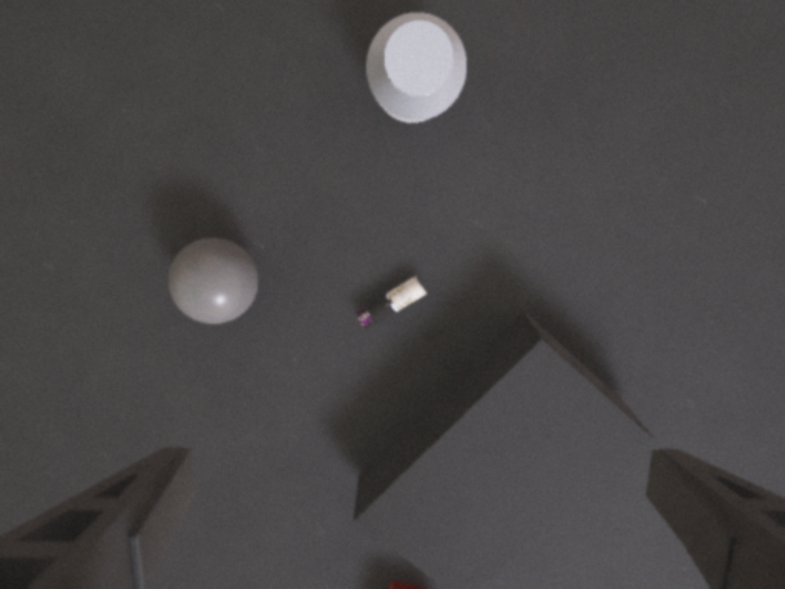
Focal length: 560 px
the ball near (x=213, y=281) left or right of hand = left
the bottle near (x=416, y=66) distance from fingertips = 18.6 cm
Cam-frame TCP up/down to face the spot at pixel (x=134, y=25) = up
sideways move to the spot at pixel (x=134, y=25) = 16.4 cm left
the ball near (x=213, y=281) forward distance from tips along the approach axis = 23.4 cm
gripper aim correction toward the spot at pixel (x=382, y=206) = 0.7 cm left and 2.7 cm up
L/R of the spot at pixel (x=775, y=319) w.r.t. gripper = right
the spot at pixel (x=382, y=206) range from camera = 38.5 cm
